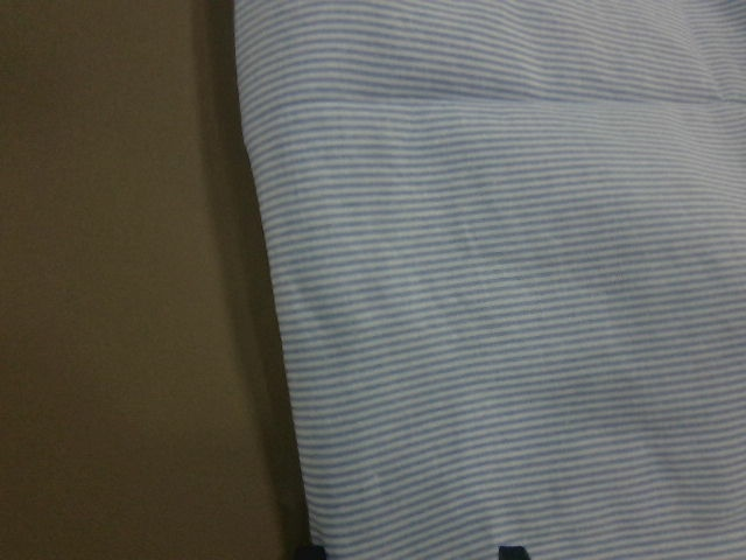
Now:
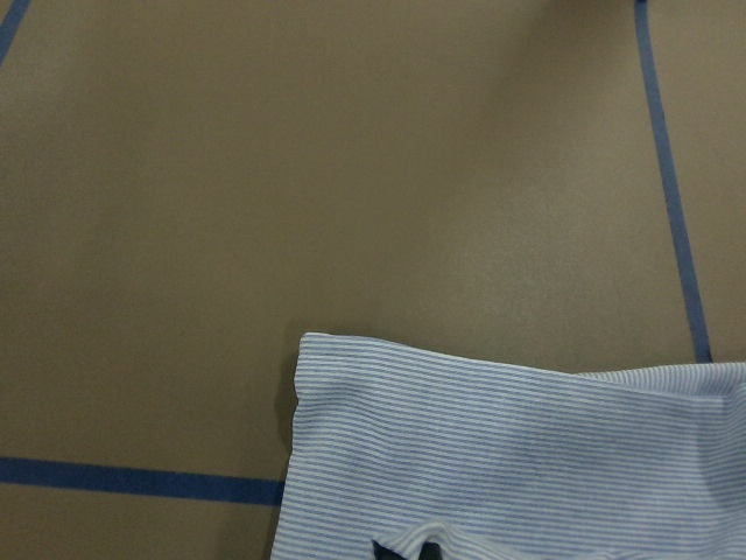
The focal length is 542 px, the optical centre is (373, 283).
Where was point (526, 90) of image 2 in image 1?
out of view
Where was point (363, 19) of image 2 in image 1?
out of view
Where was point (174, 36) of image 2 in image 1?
out of view
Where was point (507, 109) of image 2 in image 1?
out of view
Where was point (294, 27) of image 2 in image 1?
out of view
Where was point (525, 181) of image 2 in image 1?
out of view
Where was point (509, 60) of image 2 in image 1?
out of view
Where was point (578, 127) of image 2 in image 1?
out of view
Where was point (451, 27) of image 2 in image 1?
out of view
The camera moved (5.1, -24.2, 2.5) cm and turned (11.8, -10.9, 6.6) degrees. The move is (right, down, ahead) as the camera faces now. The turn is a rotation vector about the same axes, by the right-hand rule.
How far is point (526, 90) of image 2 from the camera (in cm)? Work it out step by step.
Same point in image 1: out of view, so can't triangulate
Depth by eye ≈ 32.0 cm
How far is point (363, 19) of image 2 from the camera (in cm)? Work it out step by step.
Same point in image 1: out of view, so can't triangulate
Depth by eye ≈ 32.8 cm
